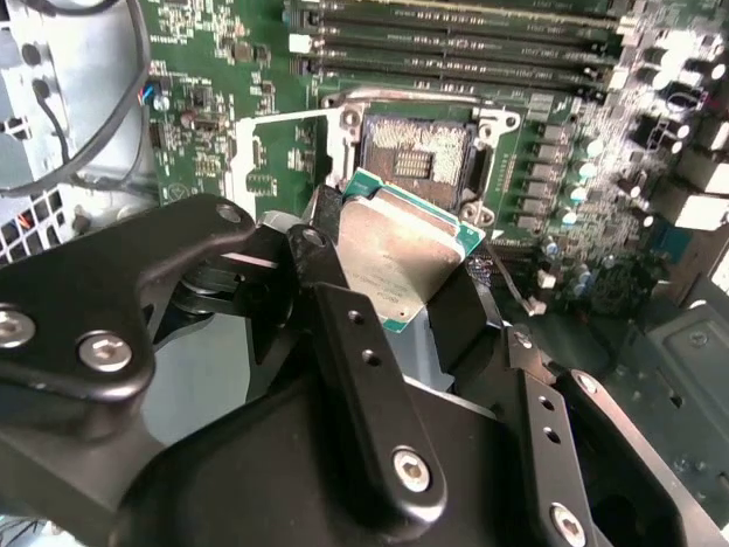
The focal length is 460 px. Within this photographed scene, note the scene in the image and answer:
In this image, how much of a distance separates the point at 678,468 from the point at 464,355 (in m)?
0.158

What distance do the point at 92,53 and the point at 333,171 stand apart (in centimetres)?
13.7

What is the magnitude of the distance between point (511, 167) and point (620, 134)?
0.059m

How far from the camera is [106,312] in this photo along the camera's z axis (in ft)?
0.228

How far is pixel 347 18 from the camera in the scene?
21.1 cm

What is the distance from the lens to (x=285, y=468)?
63 millimetres

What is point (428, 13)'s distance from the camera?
212 mm

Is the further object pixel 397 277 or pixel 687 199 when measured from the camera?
pixel 687 199

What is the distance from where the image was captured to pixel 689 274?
0.258 meters

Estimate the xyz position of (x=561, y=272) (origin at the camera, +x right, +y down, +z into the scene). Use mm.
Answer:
(123, 0, 289)

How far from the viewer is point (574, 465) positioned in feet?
0.264

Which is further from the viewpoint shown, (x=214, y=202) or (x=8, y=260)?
(x=8, y=260)

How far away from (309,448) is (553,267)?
23.5 centimetres

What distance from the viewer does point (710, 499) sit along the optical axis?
195 millimetres

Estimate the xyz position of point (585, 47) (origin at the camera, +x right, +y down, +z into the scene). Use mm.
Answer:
(105, -108, 218)

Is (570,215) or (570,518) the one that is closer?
(570,518)

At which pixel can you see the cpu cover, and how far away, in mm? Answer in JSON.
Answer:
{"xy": [254, 168], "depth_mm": 257}

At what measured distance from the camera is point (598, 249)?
0.919ft
